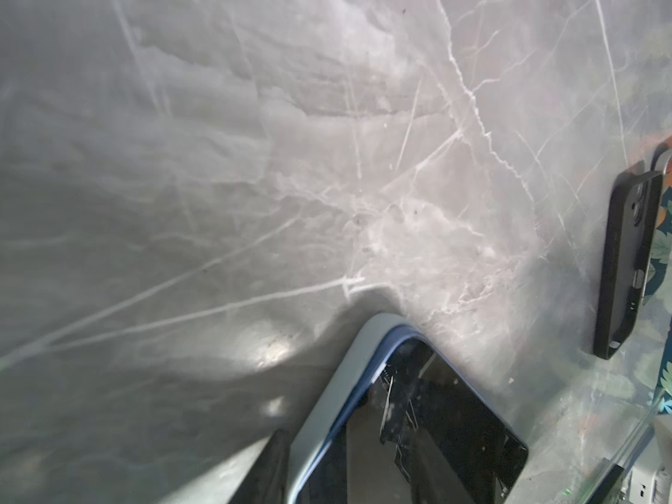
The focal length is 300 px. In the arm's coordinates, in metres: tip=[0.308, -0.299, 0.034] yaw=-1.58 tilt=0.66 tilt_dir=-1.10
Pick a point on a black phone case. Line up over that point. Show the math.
Black phone case: pixel (628, 232)
Where the gripper would land: (341, 440)
Error right in the image ≈ 0.286 m
Error up in the image ≈ 0.055 m
Image right, in the arm's axes = (cos(yaw), sin(yaw)) = (cos(-1.58), sin(-1.58)) = (-0.009, -1.000)
Image up, in the arm's axes = (-sin(yaw), cos(yaw)) = (1.000, -0.009)
Move = error right × image right + error up × image up = 0.286 × (-0.009, -1.000) + 0.055 × (1.000, -0.009) = (0.052, -0.286) m
New position = tip + move = (0.308, -0.299) + (0.052, -0.286) = (0.360, -0.585) m
Distance to move = √(0.052² + (-0.286)²) = 0.291 m
Lined up to begin with (within 0.02 m)? 0.291 ≥ 0.02, so no
